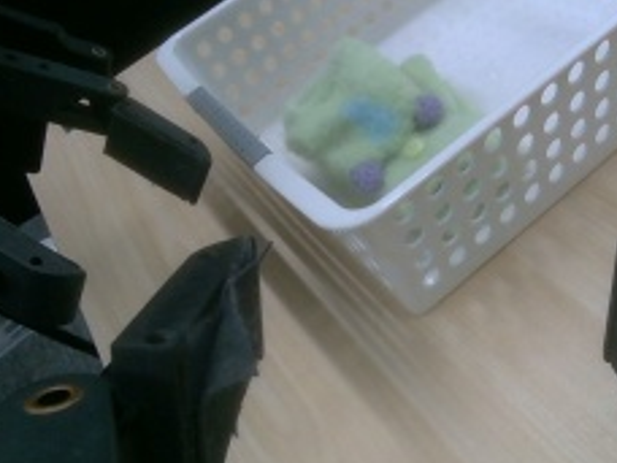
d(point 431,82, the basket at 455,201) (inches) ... 4.1
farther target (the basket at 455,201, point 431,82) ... point 431,82
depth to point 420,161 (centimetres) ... 27.2
